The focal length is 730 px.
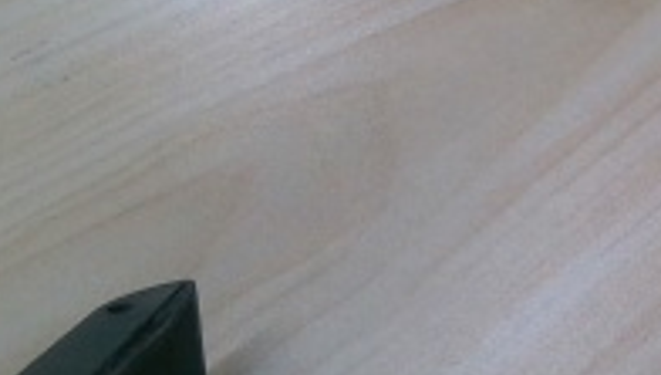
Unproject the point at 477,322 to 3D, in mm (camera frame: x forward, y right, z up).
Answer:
(109, 22, -21)

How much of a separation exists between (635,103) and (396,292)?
57mm

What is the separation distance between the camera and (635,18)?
14.1 cm

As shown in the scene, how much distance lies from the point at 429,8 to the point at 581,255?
60mm

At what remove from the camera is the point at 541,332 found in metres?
0.11

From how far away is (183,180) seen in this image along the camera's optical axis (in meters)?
0.13

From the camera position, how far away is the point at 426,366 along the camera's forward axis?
0.347 feet

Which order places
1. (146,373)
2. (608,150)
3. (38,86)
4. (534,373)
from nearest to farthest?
(146,373), (534,373), (608,150), (38,86)

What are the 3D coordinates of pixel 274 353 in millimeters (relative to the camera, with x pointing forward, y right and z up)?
(110, -8, -25)

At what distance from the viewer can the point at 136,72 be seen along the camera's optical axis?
0.477ft

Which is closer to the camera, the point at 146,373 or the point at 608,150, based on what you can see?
the point at 146,373

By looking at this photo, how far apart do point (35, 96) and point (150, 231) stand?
39mm

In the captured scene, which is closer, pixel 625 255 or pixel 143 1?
pixel 625 255

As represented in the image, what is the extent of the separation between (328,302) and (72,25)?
8.0 centimetres

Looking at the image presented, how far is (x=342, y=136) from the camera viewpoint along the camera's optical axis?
13.2 cm

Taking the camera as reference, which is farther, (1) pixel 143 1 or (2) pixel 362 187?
(1) pixel 143 1

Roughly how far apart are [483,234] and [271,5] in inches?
2.60

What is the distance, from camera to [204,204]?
12.7cm

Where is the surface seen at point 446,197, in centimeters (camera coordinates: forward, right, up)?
(12.2, 2.0, -0.2)

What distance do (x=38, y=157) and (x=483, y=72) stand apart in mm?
80

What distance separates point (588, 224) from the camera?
116 millimetres

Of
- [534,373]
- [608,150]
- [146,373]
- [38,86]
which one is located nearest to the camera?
[146,373]

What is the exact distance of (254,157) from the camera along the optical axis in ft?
0.43
